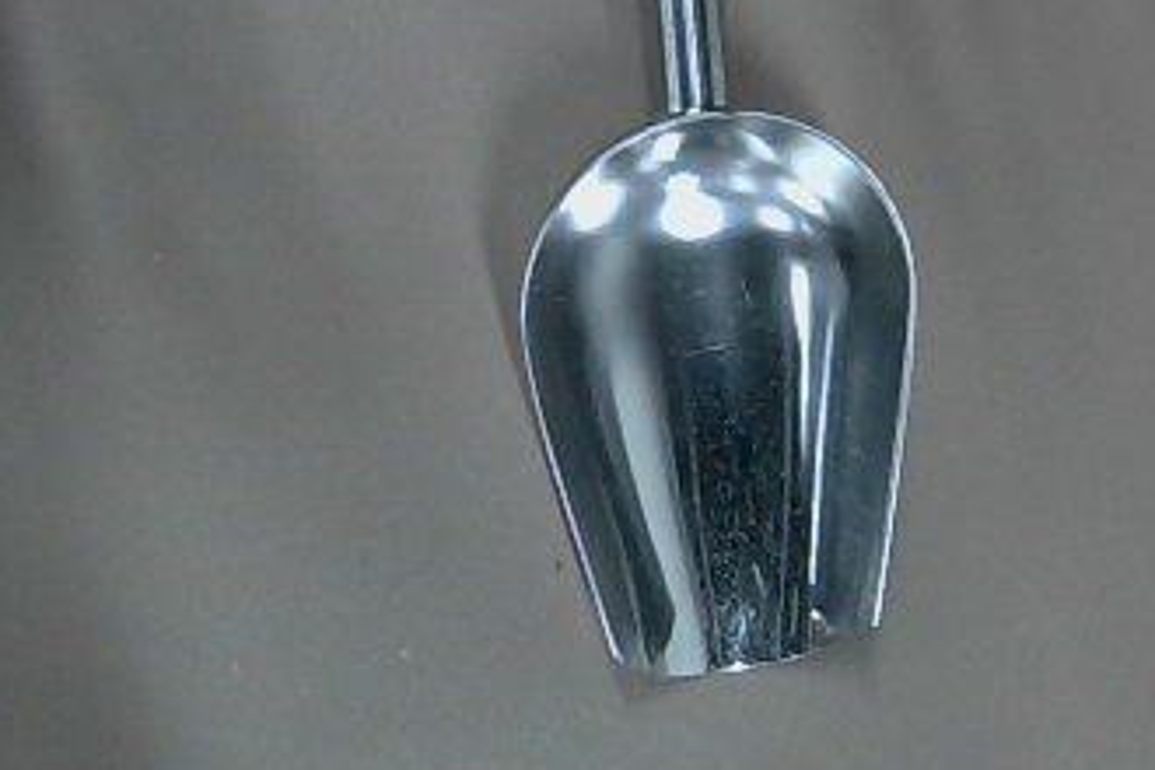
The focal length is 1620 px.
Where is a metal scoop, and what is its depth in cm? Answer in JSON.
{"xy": [722, 271], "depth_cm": 39.4}
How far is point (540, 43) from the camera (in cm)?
42.3
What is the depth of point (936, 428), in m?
0.436
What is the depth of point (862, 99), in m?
0.433
